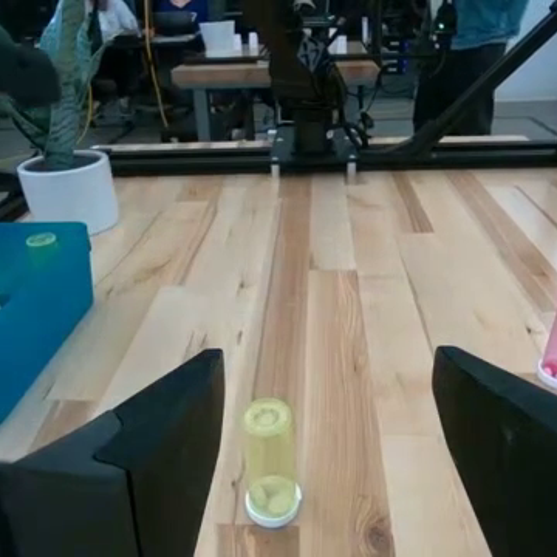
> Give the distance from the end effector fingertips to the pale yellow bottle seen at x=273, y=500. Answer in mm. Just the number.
156
